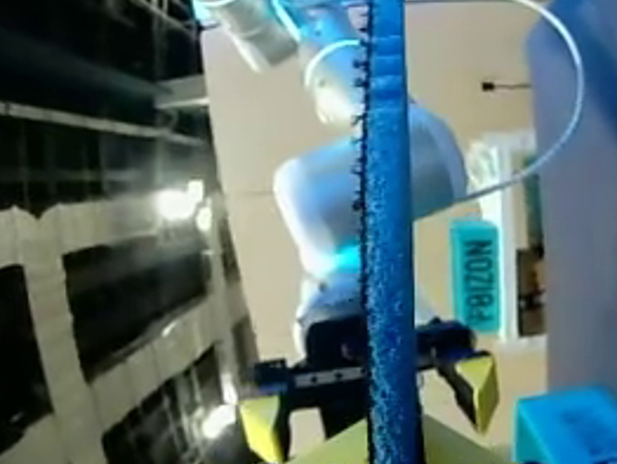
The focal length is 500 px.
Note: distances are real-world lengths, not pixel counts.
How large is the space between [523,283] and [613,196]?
1.243 metres

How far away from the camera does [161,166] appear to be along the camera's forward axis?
6.257 metres

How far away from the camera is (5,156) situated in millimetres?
4113

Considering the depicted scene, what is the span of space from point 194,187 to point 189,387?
2.729 m

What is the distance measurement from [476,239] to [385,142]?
1.751m

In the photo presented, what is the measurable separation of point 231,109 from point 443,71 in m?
0.964

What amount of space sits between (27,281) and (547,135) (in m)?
4.781

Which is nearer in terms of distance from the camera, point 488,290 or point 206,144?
point 488,290

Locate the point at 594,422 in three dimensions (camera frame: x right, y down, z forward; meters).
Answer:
(0.362, 0.254, 0.536)

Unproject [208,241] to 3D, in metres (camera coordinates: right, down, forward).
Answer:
(-1.426, 0.133, 6.976)

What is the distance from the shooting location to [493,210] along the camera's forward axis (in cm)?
172.5

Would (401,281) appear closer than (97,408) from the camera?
Yes

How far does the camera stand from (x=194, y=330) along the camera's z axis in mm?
6625

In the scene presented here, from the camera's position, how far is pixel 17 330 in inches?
163.37

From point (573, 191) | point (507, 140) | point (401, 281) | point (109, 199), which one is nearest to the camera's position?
point (401, 281)

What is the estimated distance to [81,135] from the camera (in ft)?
16.458

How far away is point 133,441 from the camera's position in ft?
17.383

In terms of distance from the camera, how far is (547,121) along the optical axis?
0.847m

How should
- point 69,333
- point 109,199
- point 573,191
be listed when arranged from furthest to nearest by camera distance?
point 109,199 → point 69,333 → point 573,191

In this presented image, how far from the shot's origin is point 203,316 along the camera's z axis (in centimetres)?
684.6

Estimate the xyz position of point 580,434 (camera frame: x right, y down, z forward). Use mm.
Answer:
(329, 258, 517)

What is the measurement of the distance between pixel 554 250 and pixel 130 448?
568.8 centimetres

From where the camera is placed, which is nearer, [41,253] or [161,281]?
[41,253]
